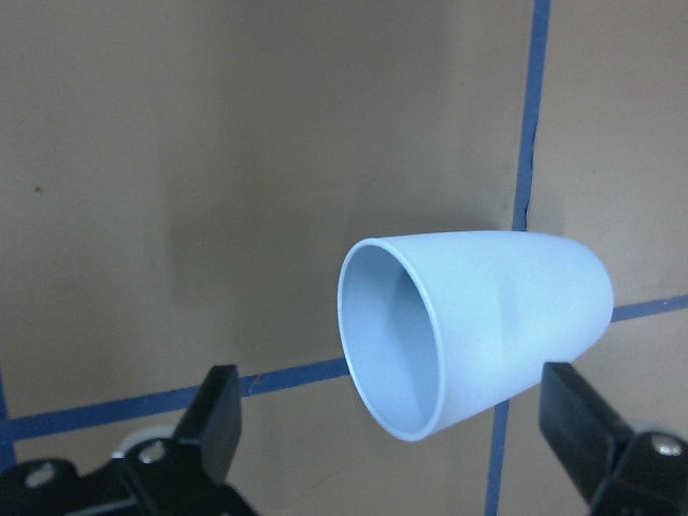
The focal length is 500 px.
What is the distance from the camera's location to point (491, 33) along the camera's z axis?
0.23 metres

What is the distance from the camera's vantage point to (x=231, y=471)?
0.24 m

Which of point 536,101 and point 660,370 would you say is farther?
point 660,370

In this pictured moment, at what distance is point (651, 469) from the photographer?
0.09 meters

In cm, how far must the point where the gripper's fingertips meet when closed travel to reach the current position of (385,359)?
6.5

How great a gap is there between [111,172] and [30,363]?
0.08m

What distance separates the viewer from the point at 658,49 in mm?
271

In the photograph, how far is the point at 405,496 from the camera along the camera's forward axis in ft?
0.93

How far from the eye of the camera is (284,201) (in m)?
0.22

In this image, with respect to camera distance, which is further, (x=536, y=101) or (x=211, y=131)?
(x=536, y=101)

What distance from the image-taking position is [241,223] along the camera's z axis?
211 mm

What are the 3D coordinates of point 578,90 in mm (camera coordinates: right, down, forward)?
(116, -85, 258)

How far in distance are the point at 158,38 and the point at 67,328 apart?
4.56 inches

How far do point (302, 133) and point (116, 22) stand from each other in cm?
7.8

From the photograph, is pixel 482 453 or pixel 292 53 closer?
pixel 292 53

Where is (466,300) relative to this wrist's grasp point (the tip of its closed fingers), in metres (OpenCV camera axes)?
(0.027, -0.024, 0.012)

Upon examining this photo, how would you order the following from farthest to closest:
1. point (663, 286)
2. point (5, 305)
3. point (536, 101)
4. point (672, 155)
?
1. point (663, 286)
2. point (672, 155)
3. point (536, 101)
4. point (5, 305)

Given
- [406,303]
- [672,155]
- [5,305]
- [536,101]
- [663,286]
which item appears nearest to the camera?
[5,305]

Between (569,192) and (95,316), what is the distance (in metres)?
0.24

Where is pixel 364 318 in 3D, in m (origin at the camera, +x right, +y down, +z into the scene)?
(0.006, 0.028, 0.226)

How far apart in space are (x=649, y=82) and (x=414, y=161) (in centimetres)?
14.9

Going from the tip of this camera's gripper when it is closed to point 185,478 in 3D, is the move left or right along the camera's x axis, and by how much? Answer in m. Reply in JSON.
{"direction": "left", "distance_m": 0.042}

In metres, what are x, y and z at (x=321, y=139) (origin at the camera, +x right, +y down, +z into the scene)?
(-0.013, -0.050, 0.215)

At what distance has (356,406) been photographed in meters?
0.26

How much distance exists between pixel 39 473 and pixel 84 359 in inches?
4.68

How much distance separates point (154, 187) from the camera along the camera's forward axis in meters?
0.20

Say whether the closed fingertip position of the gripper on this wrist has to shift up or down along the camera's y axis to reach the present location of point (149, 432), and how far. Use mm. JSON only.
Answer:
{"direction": "down", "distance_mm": 38}
